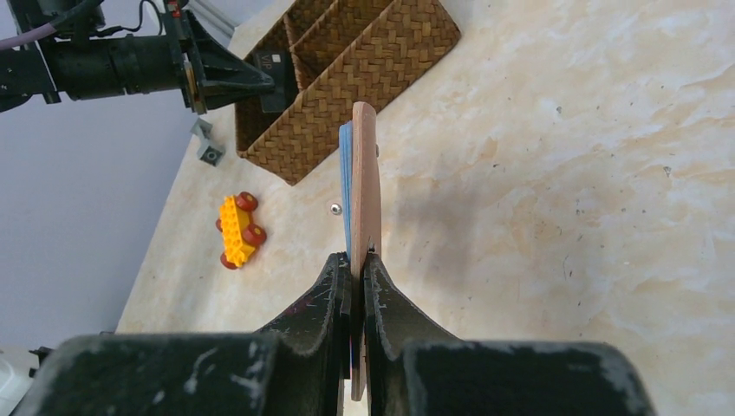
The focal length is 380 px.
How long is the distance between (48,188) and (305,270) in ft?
1.888

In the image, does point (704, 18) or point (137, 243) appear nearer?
point (704, 18)

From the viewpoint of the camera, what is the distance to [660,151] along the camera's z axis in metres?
0.224

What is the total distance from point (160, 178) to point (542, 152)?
0.774 metres

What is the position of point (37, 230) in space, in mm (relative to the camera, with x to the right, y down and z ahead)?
(-576, 34, 645)

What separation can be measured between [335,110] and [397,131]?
0.069 meters

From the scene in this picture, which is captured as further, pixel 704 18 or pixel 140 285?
pixel 140 285

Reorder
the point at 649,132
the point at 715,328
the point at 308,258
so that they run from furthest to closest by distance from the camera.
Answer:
the point at 308,258 > the point at 649,132 > the point at 715,328

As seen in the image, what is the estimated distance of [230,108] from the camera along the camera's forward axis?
0.714m

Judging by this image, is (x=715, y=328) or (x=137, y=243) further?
(x=137, y=243)

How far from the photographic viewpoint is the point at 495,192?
285 mm

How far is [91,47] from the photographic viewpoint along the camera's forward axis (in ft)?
1.186

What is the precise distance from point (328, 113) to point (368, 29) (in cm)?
9.4

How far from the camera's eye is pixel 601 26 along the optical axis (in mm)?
278

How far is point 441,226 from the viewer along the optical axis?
306 mm

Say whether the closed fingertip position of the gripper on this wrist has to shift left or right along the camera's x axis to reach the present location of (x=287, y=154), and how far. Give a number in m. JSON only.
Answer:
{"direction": "left", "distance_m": 0.087}

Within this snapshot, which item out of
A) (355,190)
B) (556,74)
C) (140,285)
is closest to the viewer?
(355,190)

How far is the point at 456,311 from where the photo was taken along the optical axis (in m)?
0.271

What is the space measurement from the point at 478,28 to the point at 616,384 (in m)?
0.391

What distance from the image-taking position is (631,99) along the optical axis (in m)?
0.246

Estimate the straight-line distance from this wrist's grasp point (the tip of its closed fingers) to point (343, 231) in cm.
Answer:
23.2

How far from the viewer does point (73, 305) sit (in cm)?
68.0

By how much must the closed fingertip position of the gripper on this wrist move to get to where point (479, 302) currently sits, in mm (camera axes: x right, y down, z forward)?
(82, 44, 114)

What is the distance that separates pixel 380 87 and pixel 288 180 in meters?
0.160

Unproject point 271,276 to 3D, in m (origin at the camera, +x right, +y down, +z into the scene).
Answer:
(-0.111, 0.076, 0.431)

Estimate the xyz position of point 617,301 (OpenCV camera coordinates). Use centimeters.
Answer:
(14.2, 5.1, 21.1)

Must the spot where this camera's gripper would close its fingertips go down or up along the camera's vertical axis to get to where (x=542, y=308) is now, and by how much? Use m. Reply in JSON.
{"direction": "down", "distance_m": 0.042}
